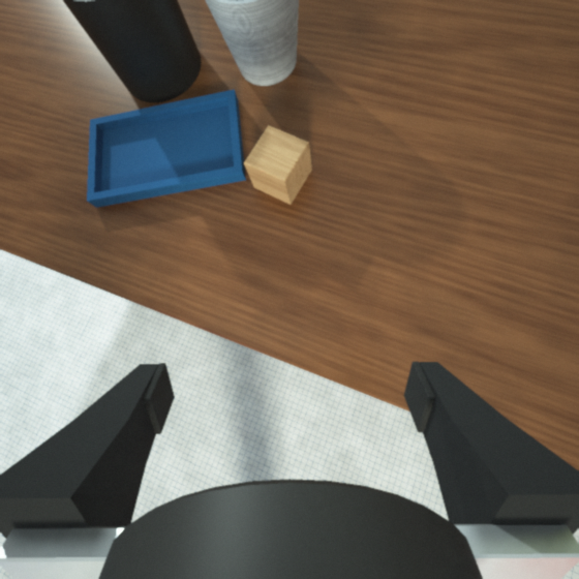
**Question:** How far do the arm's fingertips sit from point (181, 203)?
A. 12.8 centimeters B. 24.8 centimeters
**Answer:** B

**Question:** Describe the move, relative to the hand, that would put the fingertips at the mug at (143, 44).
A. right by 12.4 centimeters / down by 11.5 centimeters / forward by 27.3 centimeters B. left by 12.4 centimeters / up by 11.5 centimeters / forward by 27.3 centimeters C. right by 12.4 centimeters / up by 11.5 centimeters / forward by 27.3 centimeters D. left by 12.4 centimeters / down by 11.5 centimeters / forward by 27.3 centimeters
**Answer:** B

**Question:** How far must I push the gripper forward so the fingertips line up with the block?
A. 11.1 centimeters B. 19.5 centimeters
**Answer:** B

